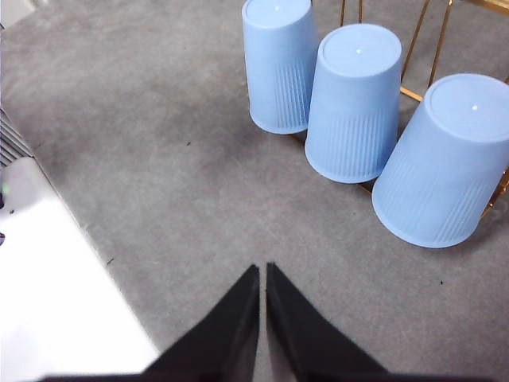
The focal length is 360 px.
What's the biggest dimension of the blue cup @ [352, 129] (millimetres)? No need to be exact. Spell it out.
One hundred twenty-three millimetres.

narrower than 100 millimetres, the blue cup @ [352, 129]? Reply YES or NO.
YES.

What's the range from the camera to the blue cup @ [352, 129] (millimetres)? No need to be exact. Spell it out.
Two hundred sixty-eight millimetres.

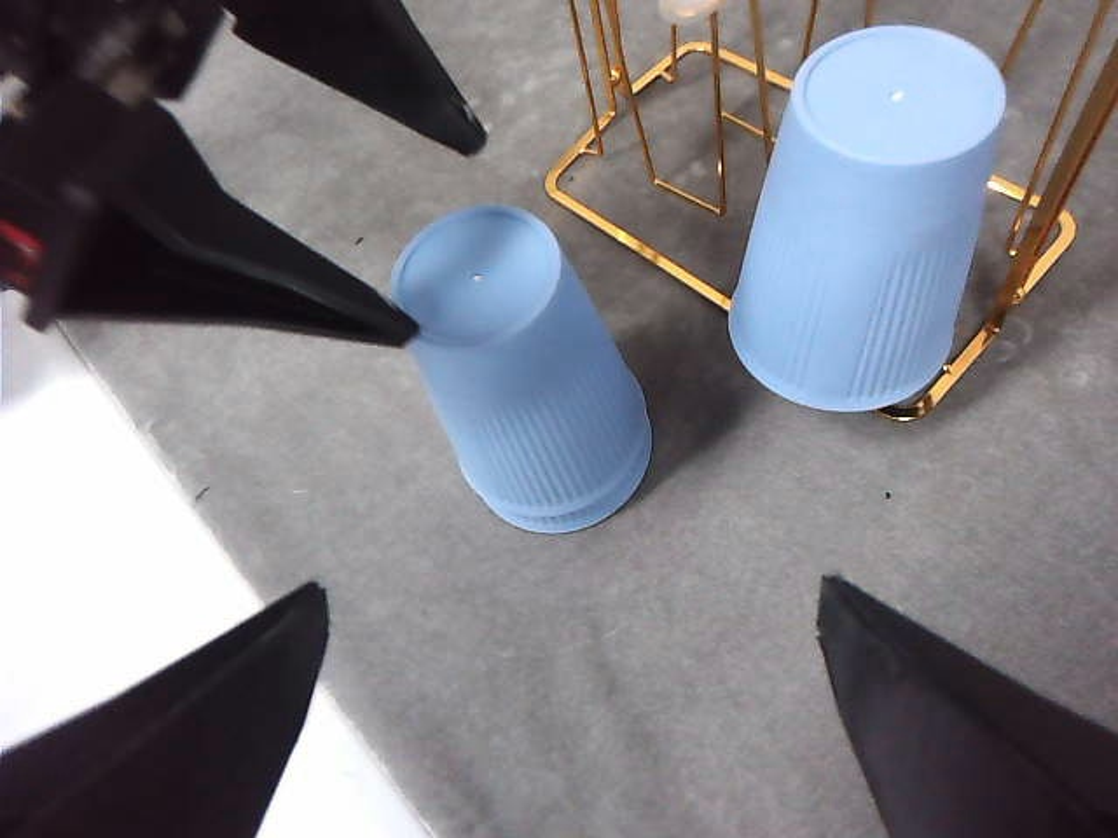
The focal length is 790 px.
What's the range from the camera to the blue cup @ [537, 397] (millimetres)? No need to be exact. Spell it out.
Two hundred sixty millimetres.

